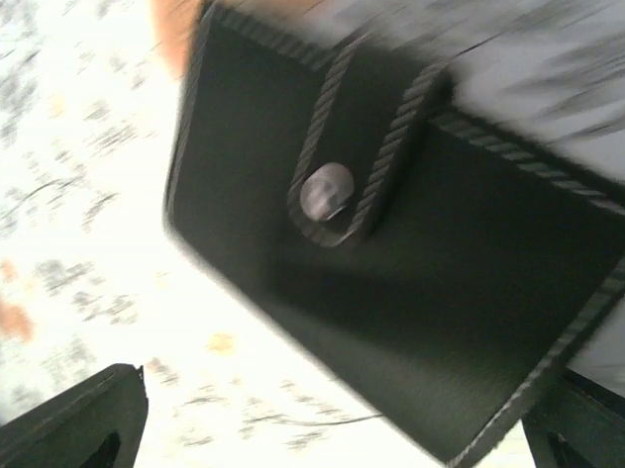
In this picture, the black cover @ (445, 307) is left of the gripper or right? right
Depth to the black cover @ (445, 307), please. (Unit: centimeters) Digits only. 8
